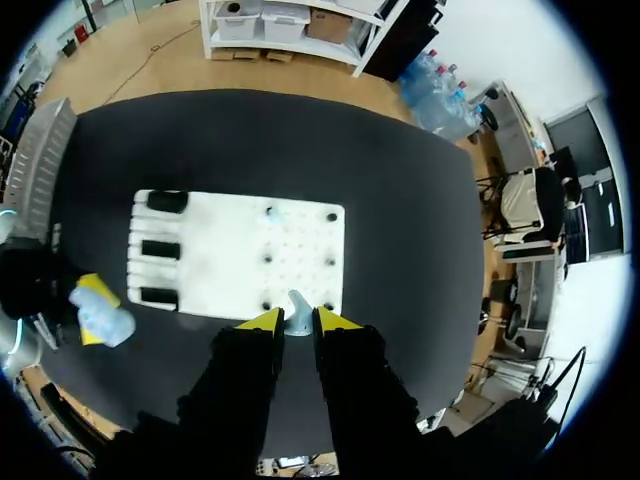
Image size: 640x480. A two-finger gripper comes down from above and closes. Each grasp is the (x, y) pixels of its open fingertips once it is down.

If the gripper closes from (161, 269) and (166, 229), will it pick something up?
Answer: Yes

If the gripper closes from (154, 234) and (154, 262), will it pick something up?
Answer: Yes

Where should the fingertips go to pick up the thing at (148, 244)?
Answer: [[162, 266], [165, 233]]

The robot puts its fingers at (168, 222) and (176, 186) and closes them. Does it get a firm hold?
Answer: Yes

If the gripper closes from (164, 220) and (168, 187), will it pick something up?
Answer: Yes

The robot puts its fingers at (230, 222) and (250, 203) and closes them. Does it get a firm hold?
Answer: No

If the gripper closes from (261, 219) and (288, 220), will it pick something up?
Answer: Yes

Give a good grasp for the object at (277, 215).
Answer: [[264, 228], [284, 209]]

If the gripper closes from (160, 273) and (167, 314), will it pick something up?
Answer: Yes

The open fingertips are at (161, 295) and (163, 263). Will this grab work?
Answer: No

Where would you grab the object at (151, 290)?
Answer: [[163, 310], [164, 279]]

